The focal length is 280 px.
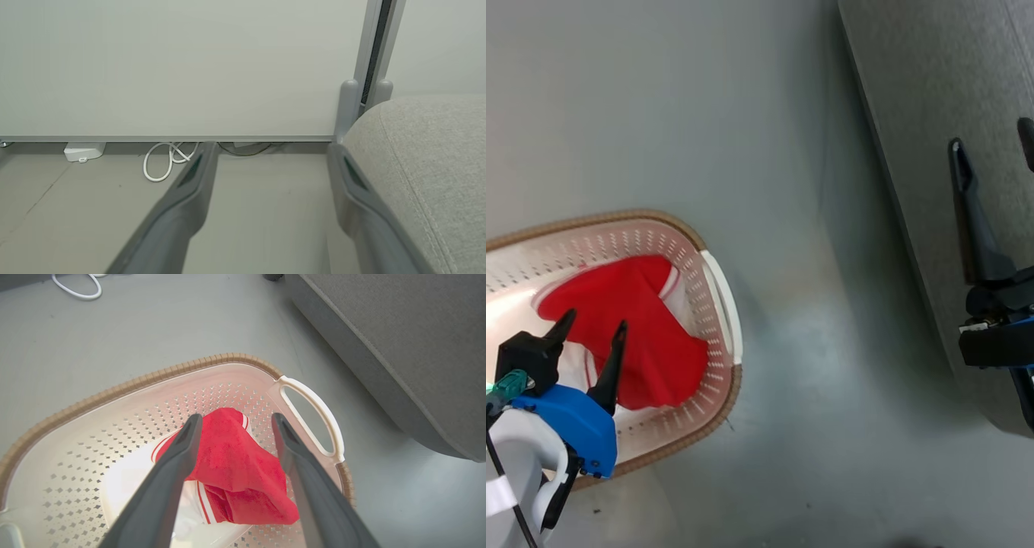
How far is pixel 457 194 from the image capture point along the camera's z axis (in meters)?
0.200

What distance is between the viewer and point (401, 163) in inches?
9.91

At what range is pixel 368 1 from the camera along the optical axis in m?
0.509

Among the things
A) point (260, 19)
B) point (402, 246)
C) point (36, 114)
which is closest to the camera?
point (402, 246)

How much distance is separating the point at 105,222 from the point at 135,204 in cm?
7.1

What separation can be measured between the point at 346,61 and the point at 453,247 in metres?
0.484

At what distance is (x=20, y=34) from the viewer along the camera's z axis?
0.617 m

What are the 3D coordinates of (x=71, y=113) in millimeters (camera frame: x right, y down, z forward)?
(-427, -58, 732)

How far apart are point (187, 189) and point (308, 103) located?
0.604 meters

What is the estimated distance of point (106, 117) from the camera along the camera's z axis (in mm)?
731

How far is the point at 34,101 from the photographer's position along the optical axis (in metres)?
0.717

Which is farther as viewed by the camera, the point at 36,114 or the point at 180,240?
the point at 36,114

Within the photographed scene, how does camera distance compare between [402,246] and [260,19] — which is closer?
[402,246]

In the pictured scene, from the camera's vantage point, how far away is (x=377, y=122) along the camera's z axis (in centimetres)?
32.3

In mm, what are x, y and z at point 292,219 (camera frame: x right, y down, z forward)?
(110, 183, 602)

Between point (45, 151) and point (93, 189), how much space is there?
265 millimetres

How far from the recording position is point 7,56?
2.132 ft

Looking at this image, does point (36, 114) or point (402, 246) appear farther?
point (36, 114)

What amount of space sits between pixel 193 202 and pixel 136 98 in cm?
66.1

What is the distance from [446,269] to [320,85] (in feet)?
1.653

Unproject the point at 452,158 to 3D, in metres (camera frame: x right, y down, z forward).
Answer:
(0.189, 0.019, 0.228)

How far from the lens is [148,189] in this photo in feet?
2.315

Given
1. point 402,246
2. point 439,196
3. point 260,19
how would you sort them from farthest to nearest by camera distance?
point 260,19 > point 439,196 > point 402,246
